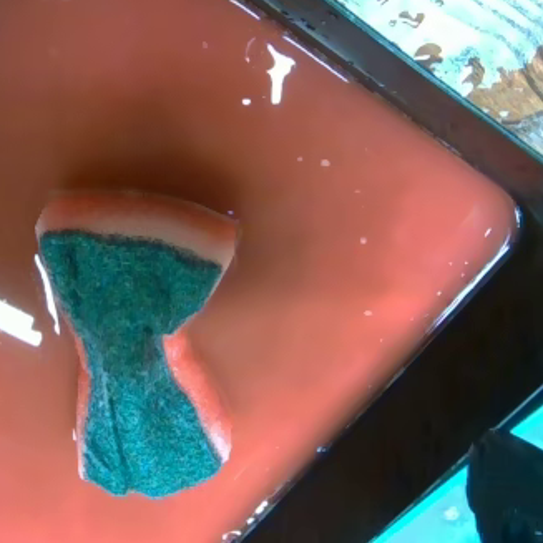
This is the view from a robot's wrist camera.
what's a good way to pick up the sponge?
grip it gently across the narrow middle, since it's soft and can squish.

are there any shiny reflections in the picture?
yes, bright white glare spots

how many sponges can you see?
there's just one sponge.

Does the hourglass-shaped sponge near (133, 361) lie left or right of the jaws?
Left

